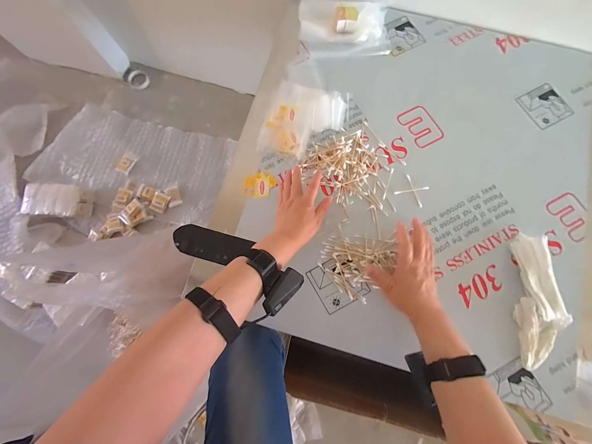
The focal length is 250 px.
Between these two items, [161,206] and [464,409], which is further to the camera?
[161,206]

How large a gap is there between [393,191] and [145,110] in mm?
1075

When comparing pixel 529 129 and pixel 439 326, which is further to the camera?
pixel 529 129

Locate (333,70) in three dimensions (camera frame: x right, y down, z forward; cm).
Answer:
(8.7, -34.8, 57.4)

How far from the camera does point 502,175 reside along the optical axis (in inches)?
20.54

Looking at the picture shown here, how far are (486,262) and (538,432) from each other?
637 millimetres

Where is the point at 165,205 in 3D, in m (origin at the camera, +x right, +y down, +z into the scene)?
(-0.500, -0.063, 0.955)

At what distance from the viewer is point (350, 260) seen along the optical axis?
484 millimetres

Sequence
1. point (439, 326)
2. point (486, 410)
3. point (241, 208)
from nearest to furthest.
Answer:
point (486, 410) < point (439, 326) < point (241, 208)

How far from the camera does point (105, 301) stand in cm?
39.3

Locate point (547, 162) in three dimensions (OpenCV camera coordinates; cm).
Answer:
(53.1, -12.5, 52.7)

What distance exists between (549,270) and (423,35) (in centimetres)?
57.2

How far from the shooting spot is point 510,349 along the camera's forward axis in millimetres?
455

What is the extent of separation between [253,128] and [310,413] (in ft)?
2.909

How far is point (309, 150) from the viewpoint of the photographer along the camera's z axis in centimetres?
52.8

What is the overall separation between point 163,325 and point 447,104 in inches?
26.34

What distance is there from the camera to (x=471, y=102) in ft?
1.805

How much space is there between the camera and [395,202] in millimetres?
508

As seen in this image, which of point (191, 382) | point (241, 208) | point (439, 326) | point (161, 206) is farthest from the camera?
point (161, 206)

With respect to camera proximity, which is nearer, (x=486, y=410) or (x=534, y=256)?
(x=486, y=410)

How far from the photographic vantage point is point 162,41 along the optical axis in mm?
981

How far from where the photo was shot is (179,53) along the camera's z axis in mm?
1023

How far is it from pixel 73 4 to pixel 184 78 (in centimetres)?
37.9
